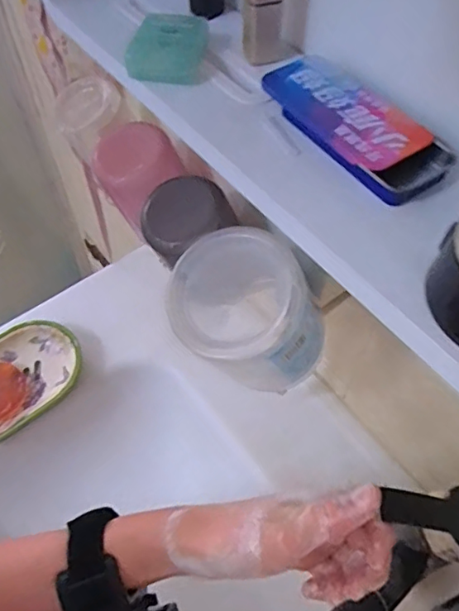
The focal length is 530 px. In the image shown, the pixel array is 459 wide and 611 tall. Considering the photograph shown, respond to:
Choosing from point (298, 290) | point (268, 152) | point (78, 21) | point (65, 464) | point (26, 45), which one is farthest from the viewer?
point (26, 45)

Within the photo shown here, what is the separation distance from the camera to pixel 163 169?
1.277ft

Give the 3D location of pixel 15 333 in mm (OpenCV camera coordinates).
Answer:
(-239, 30, 599)

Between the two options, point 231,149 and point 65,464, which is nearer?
point 231,149

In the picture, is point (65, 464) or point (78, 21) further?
point (65, 464)

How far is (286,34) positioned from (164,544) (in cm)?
30.5

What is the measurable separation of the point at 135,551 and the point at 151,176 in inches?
9.58

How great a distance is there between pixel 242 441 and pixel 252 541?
0.927 ft

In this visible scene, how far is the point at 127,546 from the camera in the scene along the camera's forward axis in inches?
12.49

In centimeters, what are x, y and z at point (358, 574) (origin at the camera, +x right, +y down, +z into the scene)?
(7.5, 15.5, 32.8)

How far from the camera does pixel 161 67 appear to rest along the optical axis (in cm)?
29.8

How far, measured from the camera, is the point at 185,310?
0.317 metres

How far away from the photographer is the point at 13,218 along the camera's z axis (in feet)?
3.934

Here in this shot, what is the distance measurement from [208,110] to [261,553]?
24.5 centimetres

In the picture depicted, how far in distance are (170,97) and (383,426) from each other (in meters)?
0.387

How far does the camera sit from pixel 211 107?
11.47 inches

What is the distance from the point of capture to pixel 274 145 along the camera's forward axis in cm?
27.4

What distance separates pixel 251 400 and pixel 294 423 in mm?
53

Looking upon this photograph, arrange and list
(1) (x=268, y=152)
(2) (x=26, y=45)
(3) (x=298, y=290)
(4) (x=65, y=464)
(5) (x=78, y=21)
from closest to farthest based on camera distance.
(1) (x=268, y=152), (3) (x=298, y=290), (5) (x=78, y=21), (4) (x=65, y=464), (2) (x=26, y=45)

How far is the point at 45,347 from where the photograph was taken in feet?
1.995

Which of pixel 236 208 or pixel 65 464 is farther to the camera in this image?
pixel 65 464

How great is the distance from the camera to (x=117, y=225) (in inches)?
44.91

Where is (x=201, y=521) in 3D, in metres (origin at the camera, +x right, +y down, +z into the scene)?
(-0.016, 0.124, 0.323)
